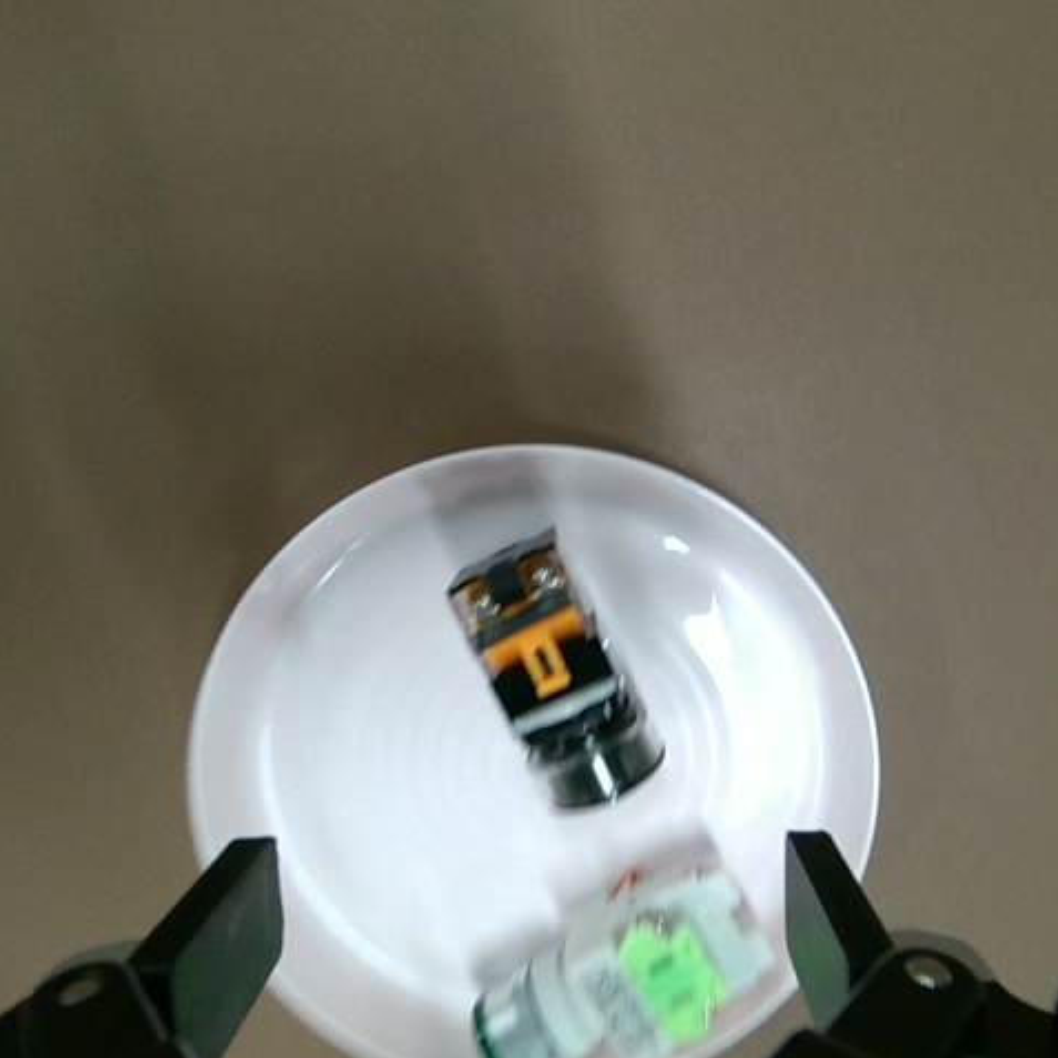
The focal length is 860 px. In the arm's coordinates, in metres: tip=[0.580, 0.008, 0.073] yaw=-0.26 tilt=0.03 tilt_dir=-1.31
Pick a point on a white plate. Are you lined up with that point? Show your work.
White plate: pixel (353, 741)
Going straight down, the gripper lands at: (539, 756)
Error right in the picture ≈ -0.053 m
Error up in the picture ≈ -0.007 m
Picture right, in the arm's axes = (cos(yaw), sin(yaw)) = (cos(-0.26), sin(-0.26)) = (0.966, -0.257)
Picture up, in the arm's axes = (-sin(yaw), cos(yaw)) = (0.257, 0.966)
Move = error right · picture right + error up · picture up = -0.053 · (0.966, -0.257) + (-0.007) · (0.257, 0.966) = (-0.053, 0.007) m
Goal = tip + move = (0.580, 0.008) + (-0.053, 0.007) = (0.527, 0.015) m
Distance to move = √((-0.053)² + 0.007²) = 0.053 m
Lined up (within 0.02 m)? 0.053 ≥ 0.02, so no
